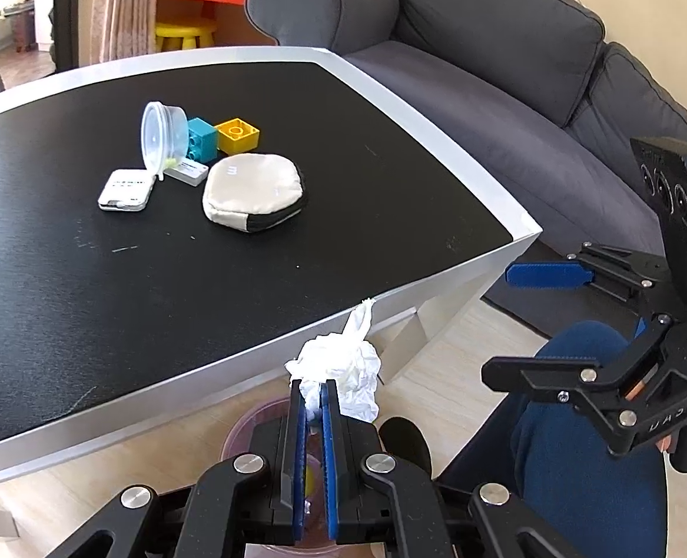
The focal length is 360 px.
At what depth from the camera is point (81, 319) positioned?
0.583ft

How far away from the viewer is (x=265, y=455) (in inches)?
3.22

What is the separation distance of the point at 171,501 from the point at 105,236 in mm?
220

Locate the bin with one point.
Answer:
[250, 424]

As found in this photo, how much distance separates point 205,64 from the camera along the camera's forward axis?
44.9cm

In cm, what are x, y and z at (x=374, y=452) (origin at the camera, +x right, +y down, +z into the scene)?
(0.9, 4.4, 8.4)

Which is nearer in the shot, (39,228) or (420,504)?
(420,504)

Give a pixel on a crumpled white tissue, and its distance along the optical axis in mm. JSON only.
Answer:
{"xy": [338, 368], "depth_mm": 123}

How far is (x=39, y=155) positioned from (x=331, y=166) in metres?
0.301

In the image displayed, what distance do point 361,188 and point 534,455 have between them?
11.70 inches

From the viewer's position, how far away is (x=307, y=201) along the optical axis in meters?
0.288

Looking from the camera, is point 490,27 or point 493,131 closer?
point 493,131

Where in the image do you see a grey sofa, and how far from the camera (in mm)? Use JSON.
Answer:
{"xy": [514, 70], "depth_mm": 920}

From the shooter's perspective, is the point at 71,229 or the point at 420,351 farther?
the point at 420,351

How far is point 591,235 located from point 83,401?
0.879 m

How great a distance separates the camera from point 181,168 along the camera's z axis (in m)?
0.271

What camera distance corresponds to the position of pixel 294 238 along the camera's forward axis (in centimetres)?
26.9

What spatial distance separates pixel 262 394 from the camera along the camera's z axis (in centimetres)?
63.7

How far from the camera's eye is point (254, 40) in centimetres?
135.8

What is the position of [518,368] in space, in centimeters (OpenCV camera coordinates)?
(7.6, 3.7, 14.0)
